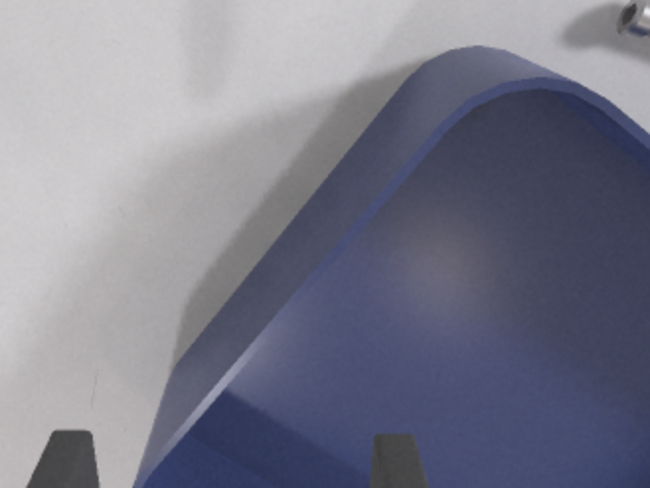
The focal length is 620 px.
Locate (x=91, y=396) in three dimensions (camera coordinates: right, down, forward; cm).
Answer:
(-10.0, 6.5, 26.1)

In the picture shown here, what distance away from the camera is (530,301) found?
0.243 metres

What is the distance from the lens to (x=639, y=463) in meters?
0.278

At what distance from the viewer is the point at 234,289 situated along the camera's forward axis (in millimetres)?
241

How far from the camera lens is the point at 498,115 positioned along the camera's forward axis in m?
0.212

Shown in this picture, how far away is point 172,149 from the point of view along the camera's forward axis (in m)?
0.216

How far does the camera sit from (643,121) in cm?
21.8

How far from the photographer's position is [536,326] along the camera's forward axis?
0.248m

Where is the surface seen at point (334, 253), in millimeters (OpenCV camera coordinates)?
(2, 2, 170)

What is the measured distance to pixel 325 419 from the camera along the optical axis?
10.42 inches
